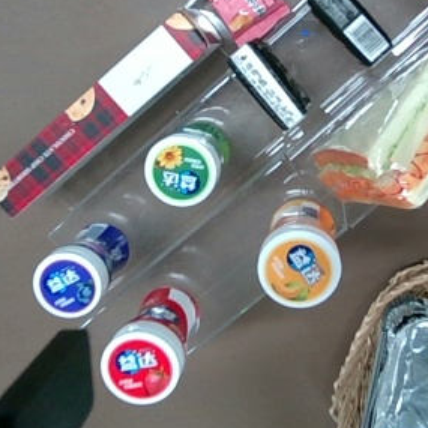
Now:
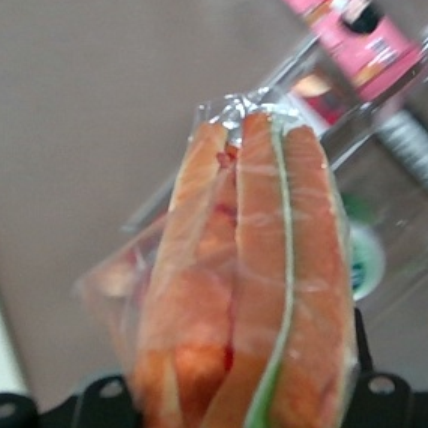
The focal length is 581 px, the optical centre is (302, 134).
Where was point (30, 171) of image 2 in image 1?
out of view
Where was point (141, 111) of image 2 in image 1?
[47, 48]
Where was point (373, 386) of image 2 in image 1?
on the gripper
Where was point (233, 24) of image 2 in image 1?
out of view
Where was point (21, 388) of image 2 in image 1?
out of view
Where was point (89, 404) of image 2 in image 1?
on the gripper
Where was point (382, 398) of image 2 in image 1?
on the gripper
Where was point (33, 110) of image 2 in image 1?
out of view
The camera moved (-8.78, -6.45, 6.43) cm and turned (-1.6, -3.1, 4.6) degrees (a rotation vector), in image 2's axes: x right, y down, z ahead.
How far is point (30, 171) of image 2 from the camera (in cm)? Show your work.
Match in image 1: out of view, so can't triangulate
Depth by eye ~ 56.5 cm
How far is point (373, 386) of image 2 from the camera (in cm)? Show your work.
Match in image 1: it moves with the camera, so can't triangulate
Depth by eye ~ 10.8 cm
